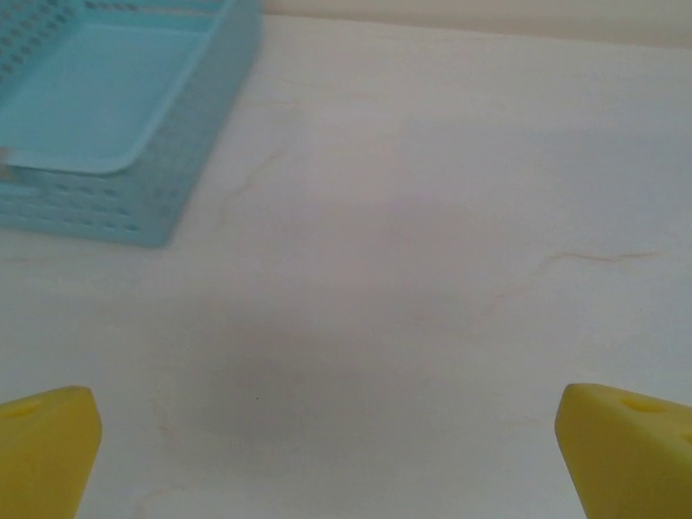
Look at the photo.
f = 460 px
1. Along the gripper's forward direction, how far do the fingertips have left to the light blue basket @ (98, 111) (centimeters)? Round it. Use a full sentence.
Looking down the gripper's axis, the fingertips are behind the light blue basket @ (98, 111) by 32 cm.
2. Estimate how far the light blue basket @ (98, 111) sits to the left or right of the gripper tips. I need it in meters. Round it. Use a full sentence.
The lateral shift required before the jaws line up with the light blue basket @ (98, 111) is 0.19 m left.
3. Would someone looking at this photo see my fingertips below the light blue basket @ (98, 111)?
Yes.
